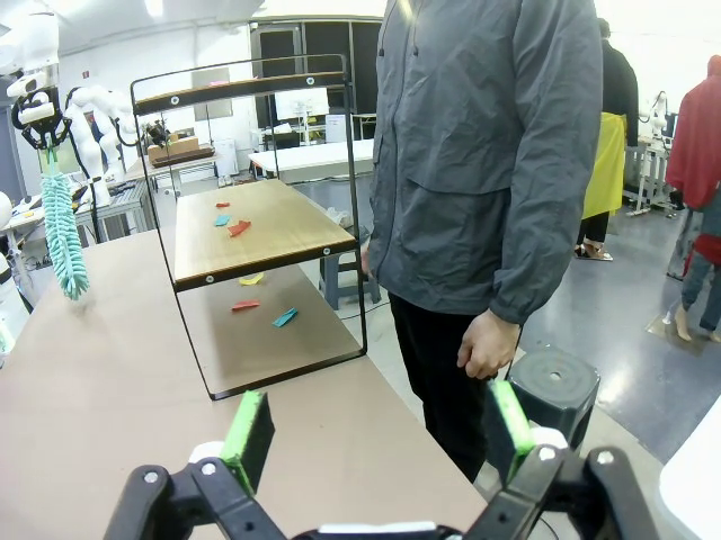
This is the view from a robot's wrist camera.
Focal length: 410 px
more distant of the spot at pixel (x=517, y=291) / the spot at pixel (x=598, y=477): spot at pixel (x=517, y=291)
more distant of the spot at pixel (x=399, y=475) / the spot at pixel (x=704, y=354): spot at pixel (x=704, y=354)
more distant of the spot at pixel (x=673, y=298) / the spot at pixel (x=303, y=501): spot at pixel (x=673, y=298)
the spot at pixel (x=631, y=190) observed depth (cm): 393
straight-line distance the spot at pixel (x=303, y=501) to the spot at pixel (x=598, y=477) (cm): 31
